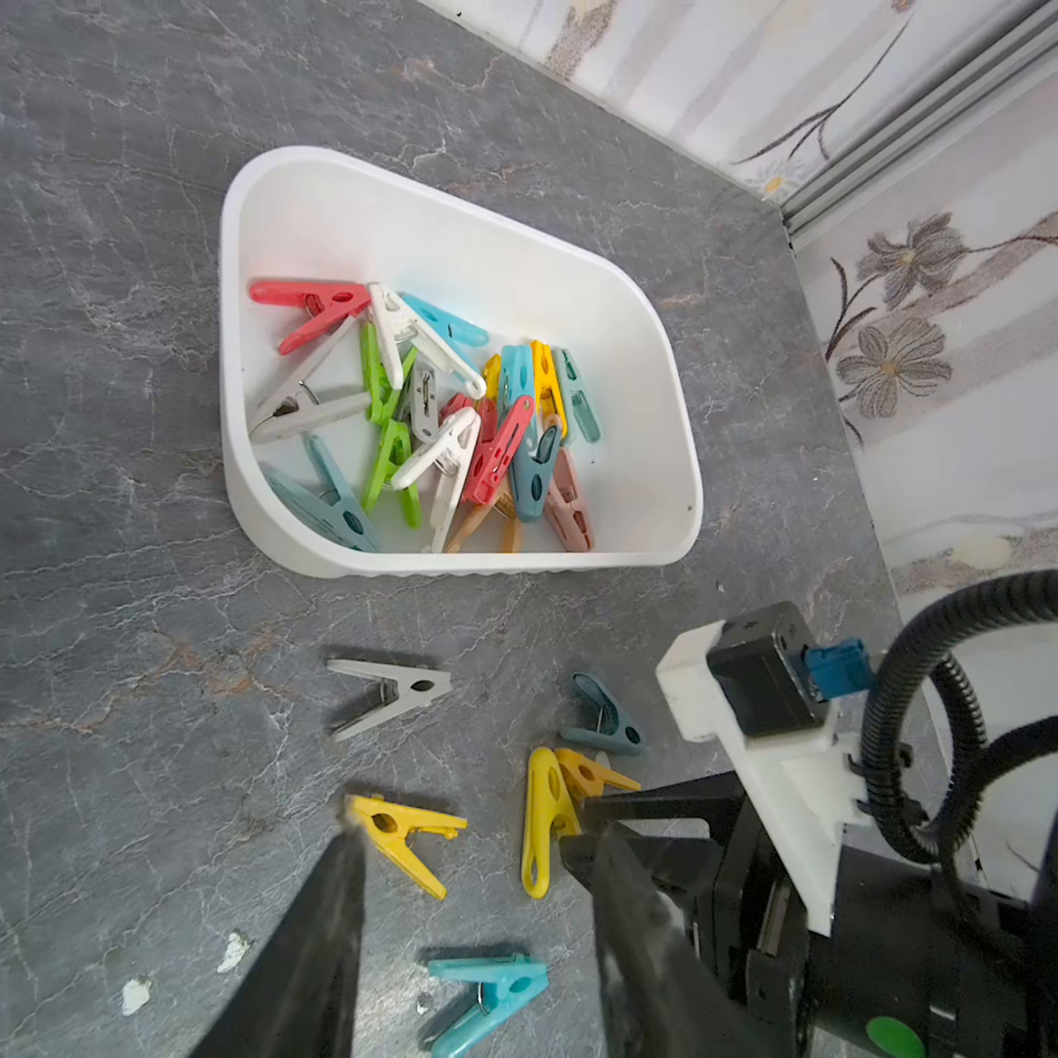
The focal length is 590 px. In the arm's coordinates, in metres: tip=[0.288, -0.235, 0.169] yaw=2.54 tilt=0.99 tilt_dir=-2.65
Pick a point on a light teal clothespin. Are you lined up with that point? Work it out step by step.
Light teal clothespin: pixel (510, 979)
Going straight down, the gripper lands at: (227, 805)
Error right in the image ≈ 0.119 m
Error up in the image ≈ -0.065 m
Image right, in the arm's axes = (cos(yaw), sin(yaw)) = (cos(2.54), sin(2.54)) = (-0.824, 0.566)
Image up, in the arm's axes = (-sin(yaw), cos(yaw)) = (-0.566, -0.824)
Move = error right × image right + error up × image up = 0.119 × (-0.824, 0.566) + (-0.065) × (-0.566, -0.824) = (-0.061, 0.121) m
Goal = tip + move = (0.288, -0.235) + (-0.061, 0.121) = (0.227, -0.114) m
Distance to move = √((-0.061)² + 0.121²) = 0.136 m
Lined up (within 0.02 m)? 0.136 ≥ 0.02, so no
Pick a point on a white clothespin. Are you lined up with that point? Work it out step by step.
White clothespin: pixel (398, 321)
Going straight down, the gripper lands at: (227, 805)
Error right in the image ≈ 0.045 m
Error up in the image ≈ 0.203 m
Image right, in the arm's axes = (cos(yaw), sin(yaw)) = (cos(2.54), sin(2.54)) = (-0.824, 0.566)
Image up, in the arm's axes = (-sin(yaw), cos(yaw)) = (-0.566, -0.824)
Move = error right × image right + error up × image up = 0.045 × (-0.824, 0.566) + 0.203 × (-0.566, -0.824) = (-0.152, -0.142) m
Goal = tip + move = (0.288, -0.235) + (-0.152, -0.142) = (0.136, -0.377) m
Distance to move = √((-0.152)² + (-0.142)²) = 0.208 m
Lined up (within 0.02 m)? 0.208 ≥ 0.02, so no
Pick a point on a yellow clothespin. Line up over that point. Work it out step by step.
Yellow clothespin: pixel (392, 821)
Going straight down, the gripper lands at: (227, 805)
Error right in the image ≈ 0.062 m
Error up in the image ≈ -0.007 m
Image right, in the arm's axes = (cos(yaw), sin(yaw)) = (cos(2.54), sin(2.54)) = (-0.824, 0.566)
Image up, in the arm's axes = (-sin(yaw), cos(yaw)) = (-0.566, -0.824)
Move = error right × image right + error up × image up = 0.062 × (-0.824, 0.566) + (-0.007) × (-0.566, -0.824) = (-0.047, 0.041) m
Goal = tip + move = (0.288, -0.235) + (-0.047, 0.041) = (0.241, -0.194) m
Distance to move = √((-0.047)² + 0.041²) = 0.062 m
Lined up before moving (within 0.02 m)? 0.062 ≥ 0.02, so no
